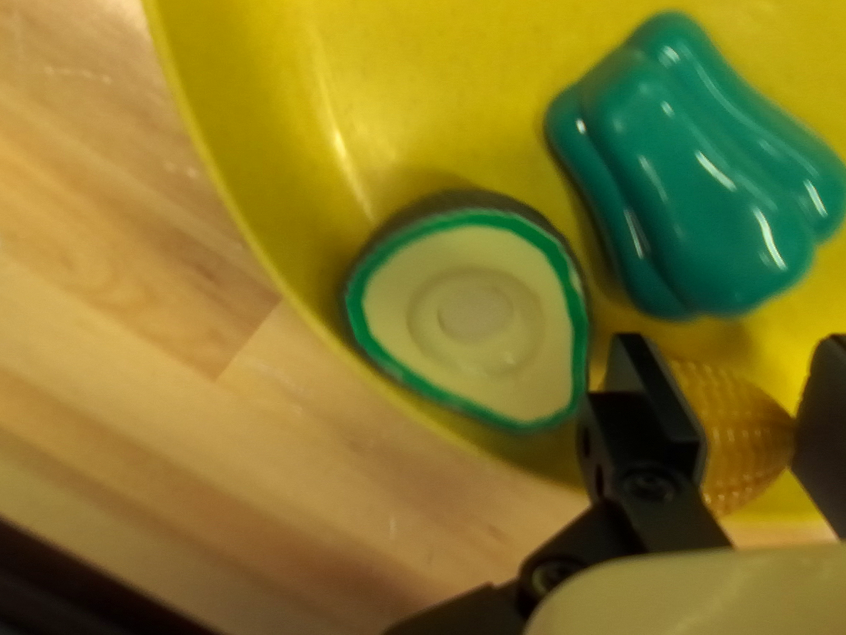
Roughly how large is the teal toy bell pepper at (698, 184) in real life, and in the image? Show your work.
Physical span ≈ 5.6 cm
Opposite edges: (597, 65), (786, 289)
Span in pixels = sqrt((786 - 597)^2 + (289 - 65)^2) = 293 px
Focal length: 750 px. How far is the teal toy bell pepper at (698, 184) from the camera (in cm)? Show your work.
Depth = focal length * physical span / span in pixels = 750 * 5.6 / 293 = 14.3 cm
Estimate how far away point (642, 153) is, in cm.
14.0
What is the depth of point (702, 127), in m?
0.138
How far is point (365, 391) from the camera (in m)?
0.204
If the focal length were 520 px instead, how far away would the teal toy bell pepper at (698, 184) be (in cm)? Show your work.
Depth = focal length * physical span / span in pixels = 520 * 5.6 / 293 = 9.9 cm
